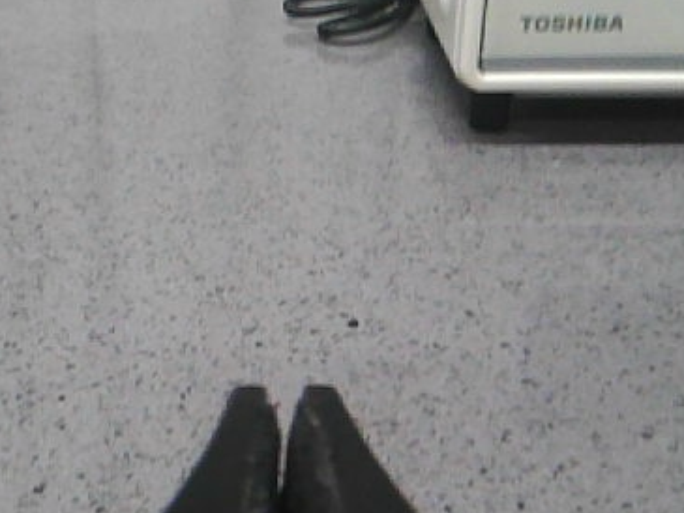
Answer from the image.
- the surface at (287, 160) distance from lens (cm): 38.5
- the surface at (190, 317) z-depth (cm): 28.2
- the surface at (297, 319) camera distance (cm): 28.2
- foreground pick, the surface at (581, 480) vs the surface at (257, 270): surface at (581, 480)
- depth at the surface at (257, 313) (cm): 28.4
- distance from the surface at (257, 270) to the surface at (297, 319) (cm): 3.2
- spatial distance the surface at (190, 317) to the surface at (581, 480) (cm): 12.1
